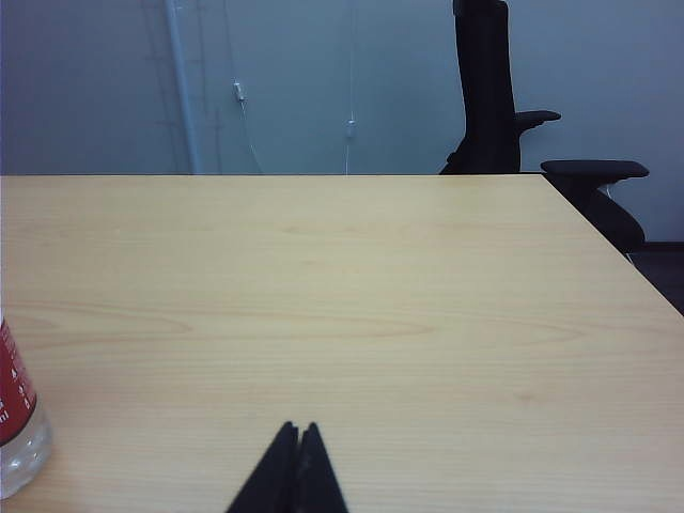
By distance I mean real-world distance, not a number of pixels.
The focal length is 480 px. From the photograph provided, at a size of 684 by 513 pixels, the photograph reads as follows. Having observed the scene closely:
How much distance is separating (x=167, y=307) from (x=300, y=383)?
153 millimetres

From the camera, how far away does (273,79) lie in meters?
1.736

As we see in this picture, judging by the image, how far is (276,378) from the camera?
337 mm

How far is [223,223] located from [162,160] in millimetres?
1467

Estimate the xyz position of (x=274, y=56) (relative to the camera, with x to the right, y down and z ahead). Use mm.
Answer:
(-258, -693, 1701)

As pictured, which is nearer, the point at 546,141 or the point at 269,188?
the point at 269,188

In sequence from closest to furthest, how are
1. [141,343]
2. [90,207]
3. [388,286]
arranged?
1. [141,343]
2. [388,286]
3. [90,207]

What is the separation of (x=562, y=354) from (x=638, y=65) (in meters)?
1.751

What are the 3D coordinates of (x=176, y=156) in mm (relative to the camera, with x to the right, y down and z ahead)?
(-657, -377, 1870)

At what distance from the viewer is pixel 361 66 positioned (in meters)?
1.709

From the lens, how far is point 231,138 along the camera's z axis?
1.833m

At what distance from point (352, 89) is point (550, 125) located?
0.744 metres

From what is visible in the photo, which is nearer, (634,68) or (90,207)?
(90,207)

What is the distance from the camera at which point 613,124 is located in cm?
179.5

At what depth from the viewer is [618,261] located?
0.481 meters

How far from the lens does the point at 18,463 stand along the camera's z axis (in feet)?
0.849

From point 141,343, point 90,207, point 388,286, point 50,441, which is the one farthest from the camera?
point 90,207

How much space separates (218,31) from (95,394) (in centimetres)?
161.8

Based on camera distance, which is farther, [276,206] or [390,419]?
[276,206]

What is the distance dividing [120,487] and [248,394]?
0.089m

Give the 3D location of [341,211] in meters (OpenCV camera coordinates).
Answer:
(-0.008, -0.054, 0.598)

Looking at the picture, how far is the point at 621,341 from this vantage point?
14.62 inches

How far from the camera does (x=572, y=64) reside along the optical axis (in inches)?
67.05
